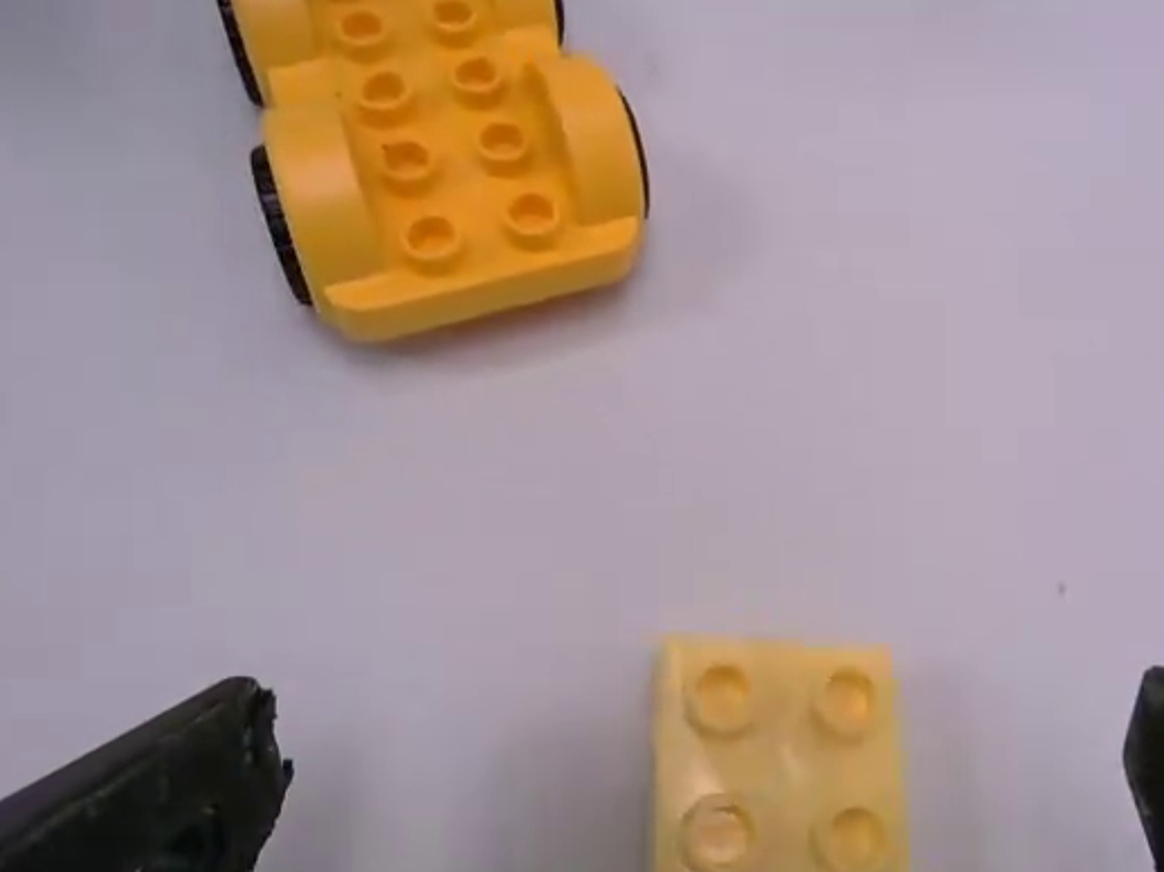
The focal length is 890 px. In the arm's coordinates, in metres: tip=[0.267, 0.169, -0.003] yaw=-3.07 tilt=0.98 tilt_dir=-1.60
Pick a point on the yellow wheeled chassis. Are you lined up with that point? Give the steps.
Yellow wheeled chassis: at (443, 126)
Where the gripper would land if it went straight down: (682, 748)
Gap right in the image ≈ -0.043 m
Gap up in the image ≈ 0.099 m
Image right, in the arm's axes = (cos(yaw), sin(yaw)) = (cos(-3.07), sin(-3.07)) = (-0.997, -0.072)
Image up, in the arm's axes = (-sin(yaw), cos(yaw)) = (0.072, -0.997)
Move = gap right × image right + gap up × image up = -0.043 × (-0.997, -0.072) + 0.099 × (0.072, -0.997) = (0.050, -0.096) m
Target = tip + move = (0.267, 0.169) + (0.050, -0.096) = (0.317, 0.073) m
Distance to move = √(0.050² + (-0.096)²) = 0.108 m
Lined up (within 0.02 m)? 0.108 ≥ 0.02, so no
